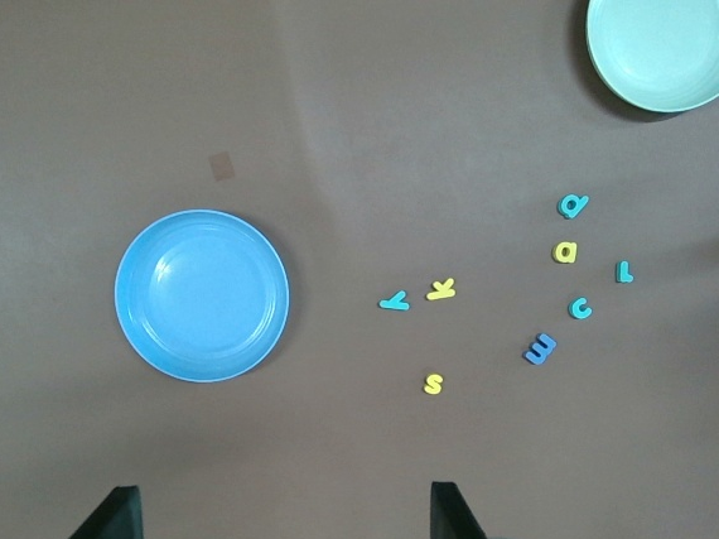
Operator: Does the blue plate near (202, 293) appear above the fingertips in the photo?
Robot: yes
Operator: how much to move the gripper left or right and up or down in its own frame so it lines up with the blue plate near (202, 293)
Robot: left by 0.128 meters and up by 0.044 meters
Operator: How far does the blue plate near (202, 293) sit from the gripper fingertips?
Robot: 0.440 meters
